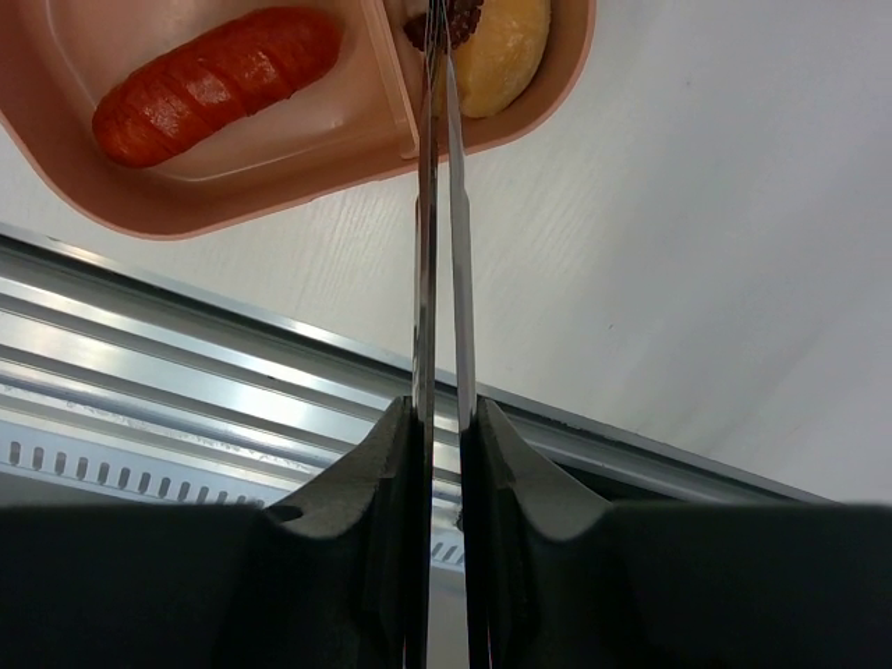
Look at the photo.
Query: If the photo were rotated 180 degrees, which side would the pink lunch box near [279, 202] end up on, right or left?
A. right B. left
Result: A. right
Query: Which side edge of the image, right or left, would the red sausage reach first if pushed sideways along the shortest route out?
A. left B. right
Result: A. left
